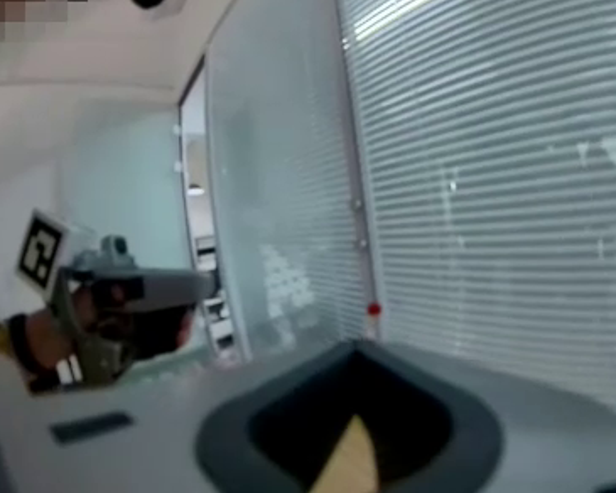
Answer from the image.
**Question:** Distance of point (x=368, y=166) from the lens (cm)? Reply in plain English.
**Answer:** Somewhere near 57.8 cm.

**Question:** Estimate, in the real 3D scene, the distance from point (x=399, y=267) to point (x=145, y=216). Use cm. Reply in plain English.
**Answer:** approx 232.4 cm

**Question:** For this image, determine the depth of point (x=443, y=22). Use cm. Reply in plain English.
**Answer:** Depth: 35.0 cm.

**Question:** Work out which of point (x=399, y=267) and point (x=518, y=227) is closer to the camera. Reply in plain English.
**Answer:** Point (x=518, y=227), by the look of it.

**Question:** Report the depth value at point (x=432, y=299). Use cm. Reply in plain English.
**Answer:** It's roughly 50.0 cm from the lens.

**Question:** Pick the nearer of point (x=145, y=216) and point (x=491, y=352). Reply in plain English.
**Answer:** Point (x=491, y=352) sits closer.

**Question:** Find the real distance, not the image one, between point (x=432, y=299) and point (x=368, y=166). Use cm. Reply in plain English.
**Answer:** Close to 34.2 cm.

